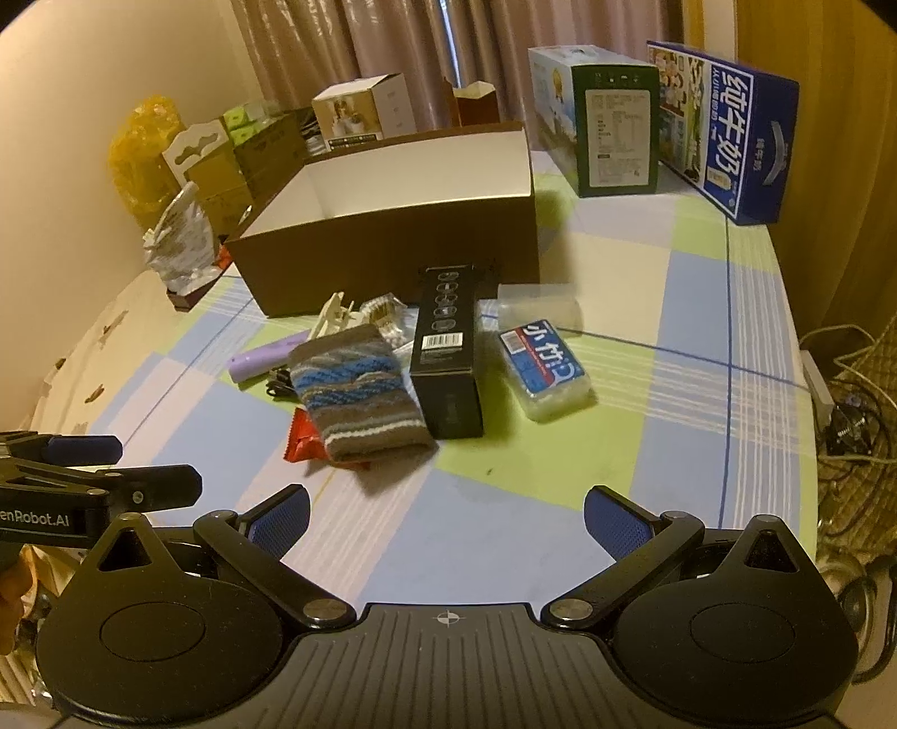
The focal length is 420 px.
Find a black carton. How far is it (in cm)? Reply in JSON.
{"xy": [443, 358], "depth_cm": 28.8}
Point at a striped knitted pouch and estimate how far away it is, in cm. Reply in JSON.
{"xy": [347, 375], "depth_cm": 35.7}
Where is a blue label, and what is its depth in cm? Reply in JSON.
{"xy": [543, 360], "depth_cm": 33.6}
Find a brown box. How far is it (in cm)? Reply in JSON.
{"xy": [375, 213], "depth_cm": 37.1}
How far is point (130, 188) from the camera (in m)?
1.178
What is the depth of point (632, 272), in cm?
42.8
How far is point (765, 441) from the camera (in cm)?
27.3
